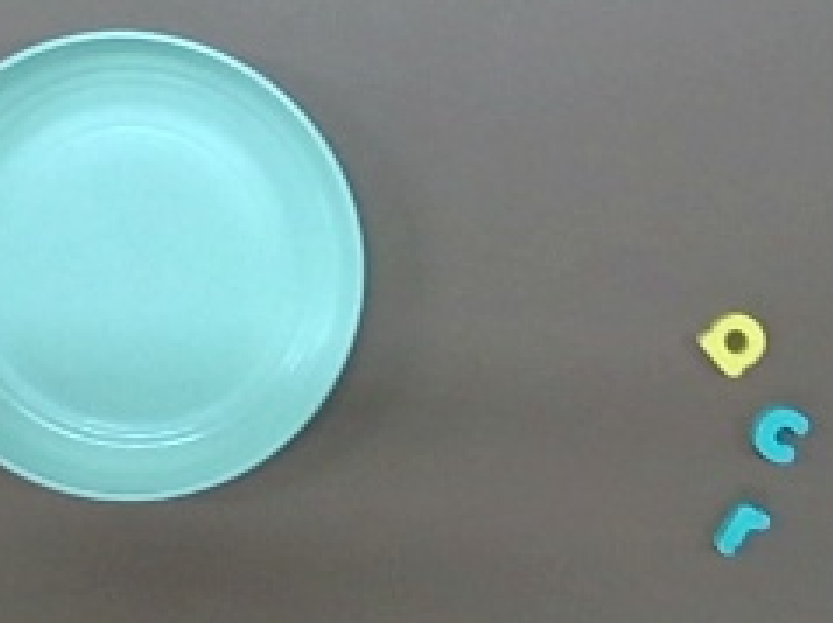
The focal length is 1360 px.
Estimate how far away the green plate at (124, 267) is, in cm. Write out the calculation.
True size ≈ 19.8 cm
Edges: (126, 33), (126, 502)
Size in the image = 502 - 33 = 469 px
Depth = focal length · true size / size in the image = 1360 · 19.8 / 469 = 57.4 cm
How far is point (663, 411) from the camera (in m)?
0.608
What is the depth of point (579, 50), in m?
0.579
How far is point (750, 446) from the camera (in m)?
0.612
